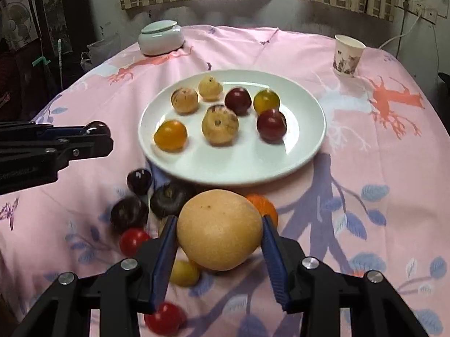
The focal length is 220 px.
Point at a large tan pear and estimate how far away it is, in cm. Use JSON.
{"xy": [220, 229], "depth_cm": 10.0}
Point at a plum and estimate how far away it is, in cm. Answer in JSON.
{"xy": [97, 127], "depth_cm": 16.8}
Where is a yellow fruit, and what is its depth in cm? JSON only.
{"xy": [184, 273], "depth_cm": 16.9}
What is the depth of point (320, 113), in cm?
28.0
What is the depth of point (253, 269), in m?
0.186
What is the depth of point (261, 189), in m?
0.243
